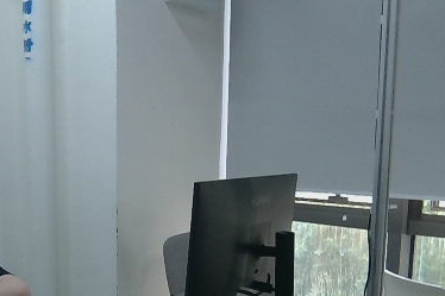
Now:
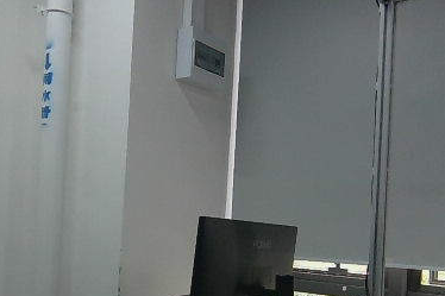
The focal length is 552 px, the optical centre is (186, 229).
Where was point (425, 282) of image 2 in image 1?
[426, 210]
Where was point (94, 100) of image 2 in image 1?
[80, 31]
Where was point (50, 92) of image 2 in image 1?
[31, 22]
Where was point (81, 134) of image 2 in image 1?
[68, 69]
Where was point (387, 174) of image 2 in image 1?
[392, 119]
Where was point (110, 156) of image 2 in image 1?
[100, 92]
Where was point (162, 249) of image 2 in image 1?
[159, 186]
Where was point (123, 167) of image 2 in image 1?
[114, 103]
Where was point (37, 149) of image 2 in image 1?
[23, 85]
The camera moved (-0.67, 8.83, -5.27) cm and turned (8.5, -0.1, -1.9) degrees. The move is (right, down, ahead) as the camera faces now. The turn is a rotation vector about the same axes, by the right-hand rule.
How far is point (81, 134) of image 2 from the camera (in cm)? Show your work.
Same point in image 1: (68, 69)
Lens distortion: small
Without the rotation = (68, 69) rotated by (-8.5, 0.1, 1.9) degrees = (77, 151)
Disparity in y = 151 − 134 = 17 px
Pixels from centre = 151 − 229 = -78 px
Depth = (focal length × move down − pixels from centre × move ahead) ÷ disparity = (552 × 8.83 − (-78) × (-5.27)) ÷ 17 = (4874.16 − 411.06) ÷ 17 = 4463.1 ÷ 17 = 262.5 cm
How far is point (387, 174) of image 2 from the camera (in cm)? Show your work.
Same point in image 1: (392, 119)
Lens distortion: small
Without the rotation = (392, 119) rotated by (-8.5, 0.1, 1.9) degrees = (392, 209)
Disparity in y = 209 − 174 = 35 px
Pixels from centre = 209 − 229 = -20 px
Depth = (focal length × move down − pixels from centre × move ahead) ÷ disparity = (552 × 8.83 − (-20) × (-5.27)) ÷ 35 = (4874.16 − 105.4) ÷ 35 = 4768.76 ÷ 35 = 136.3 cm
